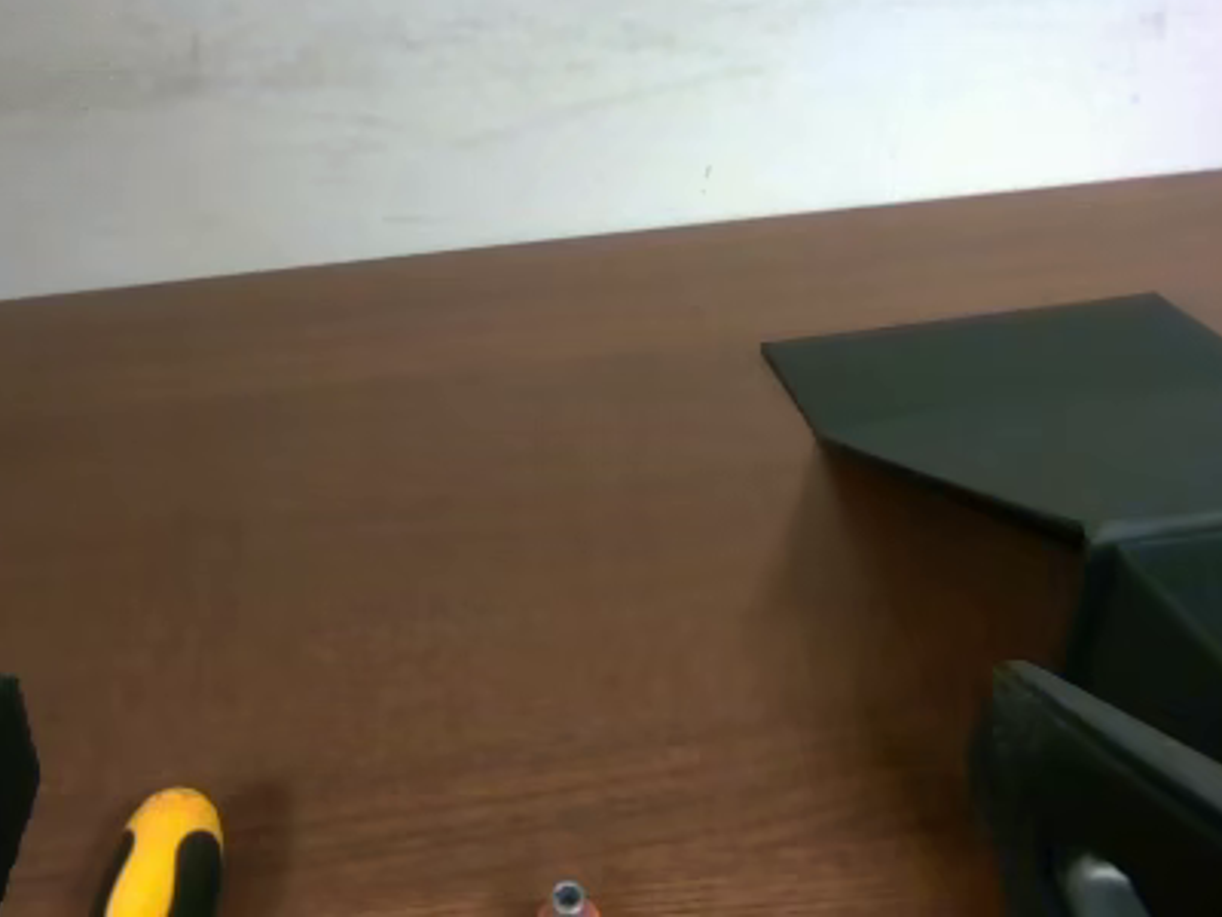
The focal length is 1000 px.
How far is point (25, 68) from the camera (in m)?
0.565
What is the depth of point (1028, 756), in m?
0.085
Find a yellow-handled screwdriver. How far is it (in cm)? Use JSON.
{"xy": [187, 842], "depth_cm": 24.5}
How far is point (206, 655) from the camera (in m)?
0.343
